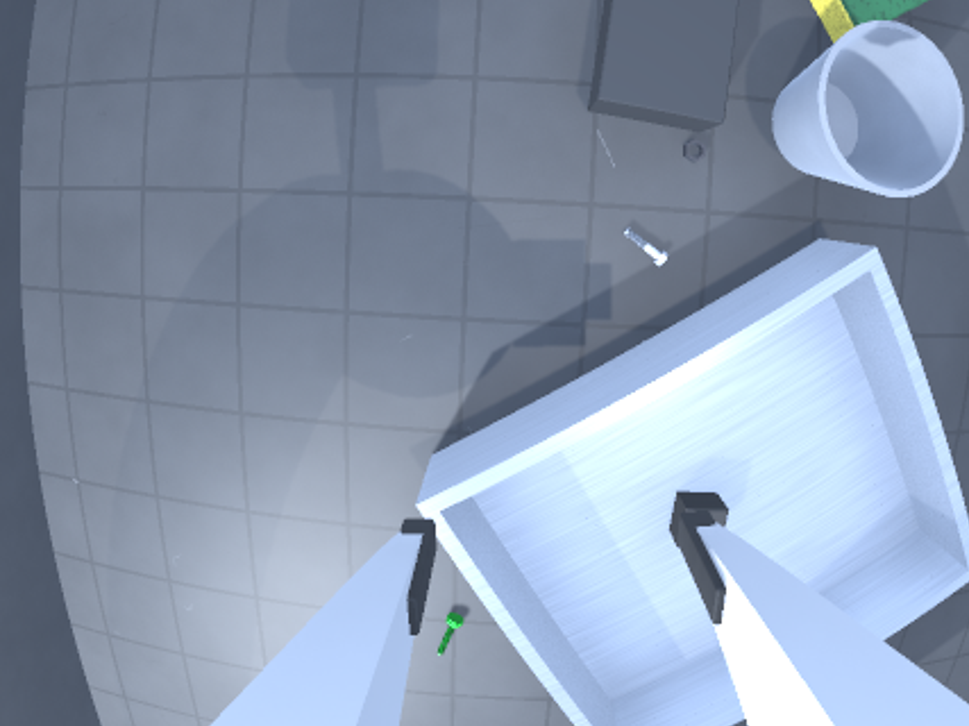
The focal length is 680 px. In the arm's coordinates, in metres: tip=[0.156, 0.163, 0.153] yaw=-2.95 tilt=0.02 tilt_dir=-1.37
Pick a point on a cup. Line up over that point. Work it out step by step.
Cup: pixel (874, 112)
Spot straight below the gripper: (536, 367)
Gap right in the picture ≈ 0.168 m
Gap up in the picture ≈ 0.123 m
Picture right, in the arm's axes = (cos(yaw), sin(yaw)) = (cos(-2.95), sin(-2.95)) = (-0.982, -0.190)
Picture up, in the arm's axes = (-sin(yaw), cos(yaw)) = (0.190, -0.982)
Move = gap right × picture right + gap up × picture up = 0.168 × (-0.982, -0.190) + 0.123 × (0.190, -0.982) = (-0.142, -0.153) m
Goal = tip + move = (0.156, 0.163) + (-0.142, -0.153) = (0.014, 0.010) m
Length of the move = √((-0.142)² + (-0.153)²) = 0.209 m
Lined up to begin with (within 0.02 m)? 0.209 ≥ 0.02, so no
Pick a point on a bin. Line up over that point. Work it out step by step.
Bin: pixel (745, 432)
Spot straight below the gripper: (536, 367)
Gap right in the picture ≈ 0.107 m
Gap up in the picture ≈ -0.037 m
Picture right, in the arm's axes = (cos(yaw), sin(yaw)) = (cos(-2.95), sin(-2.95)) = (-0.982, -0.190)
Picture up, in the arm's axes = (-sin(yaw), cos(yaw)) = (0.190, -0.982)
Move = gap right × picture right + gap up × picture up = 0.107 × (-0.982, -0.190) + (-0.037) × (0.190, -0.982) = (-0.112, 0.016) m
Goal = tip + move = (0.156, 0.163) + (-0.112, 0.016) = (0.044, 0.179) m
Length of the move = √((-0.112)² + 0.016²) = 0.113 m
Lined up to begin with (within 0.02 m)? 0.113 ≥ 0.02, so no
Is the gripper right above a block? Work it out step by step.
Block: pixel (697, 502)
Spot straight below the gripper: (536, 367)
Gap right in the picture ≈ 0.079 m
Gap up in the picture ≈ -0.068 m
Picture right, in the arm's axes = (cos(yaw), sin(yaw)) = (cos(-2.95), sin(-2.95)) = (-0.982, -0.190)
Picture up, in the arm's axes = (-sin(yaw), cos(yaw)) = (0.190, -0.982)
Move = gap right × picture right + gap up × picture up = 0.079 × (-0.982, -0.190) + (-0.068) × (0.190, -0.982) = (-0.090, 0.052) m
Goal = tip + move = (0.156, 0.163) + (-0.090, 0.052) = (0.066, 0.215) m
Length of the move = √((-0.090)² + 0.052²) = 0.104 m
Lined up (within 0.02 m)? 0.104 ≥ 0.02, so no
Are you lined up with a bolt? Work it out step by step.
Bolt: pixel (647, 248)
Spot straight below the gripper: (536, 367)
Gap right in the picture ≈ 0.053 m
Gap up in the picture ≈ 0.057 m
Picture right, in the arm's axes = (cos(yaw), sin(yaw)) = (cos(-2.95), sin(-2.95)) = (-0.982, -0.190)
Picture up, in the arm's axes = (-sin(yaw), cos(yaw)) = (0.190, -0.982)
Move = gap right × picture right + gap up × picture up = 0.053 × (-0.982, -0.190) + 0.057 × (0.190, -0.982) = (-0.041, -0.066) m
Goal = tip + move = (0.156, 0.163) + (-0.041, -0.066) = (0.115, 0.097) m
Length of the move = √((-0.041)² + (-0.066)²) = 0.078 m
Lined up (within 0.02 m)? 0.078 ≥ 0.02, so no
